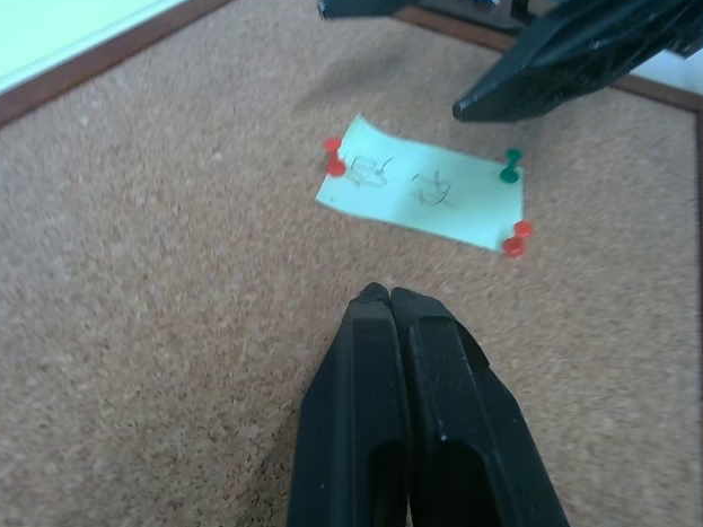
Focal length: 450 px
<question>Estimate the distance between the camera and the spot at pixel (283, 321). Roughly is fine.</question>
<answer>132 millimeters</answer>
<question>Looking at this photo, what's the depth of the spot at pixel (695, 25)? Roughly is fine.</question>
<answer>126 millimeters</answer>
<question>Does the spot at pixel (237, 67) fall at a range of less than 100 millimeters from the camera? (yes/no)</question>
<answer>no</answer>
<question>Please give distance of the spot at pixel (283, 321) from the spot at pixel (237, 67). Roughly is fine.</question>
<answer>146 millimeters</answer>
